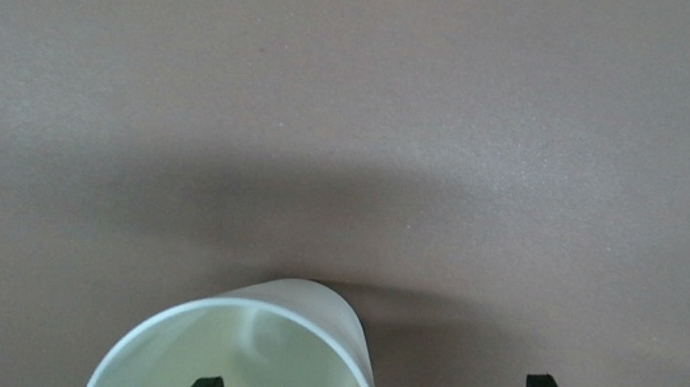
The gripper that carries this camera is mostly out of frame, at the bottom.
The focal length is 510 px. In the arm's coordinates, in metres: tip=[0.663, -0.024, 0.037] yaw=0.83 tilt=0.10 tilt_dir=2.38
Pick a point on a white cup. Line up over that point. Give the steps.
White cup: pixel (283, 340)
Spot straight below the gripper: (375, 382)
Offset right in the image ≈ -0.039 m
Offset up in the image ≈ 0.002 m
Image right, in the arm's axes = (cos(yaw), sin(yaw)) = (cos(0.83), sin(0.83)) = (0.675, 0.738)
Image up, in the arm's axes = (-sin(yaw), cos(yaw)) = (-0.738, 0.675)
Move = offset right * image right + offset up * image up = -0.039 * (0.675, 0.738) + 0.002 * (-0.738, 0.675) = (-0.028, -0.027) m
New position = tip + move = (0.663, -0.024) + (-0.028, -0.027) = (0.635, -0.051) m
Length of the move = sqrt((-0.028)^2 + (-0.027)^2) = 0.039 m
Lined up before moving (within 0.02 m)? 0.039 >= 0.02, so no
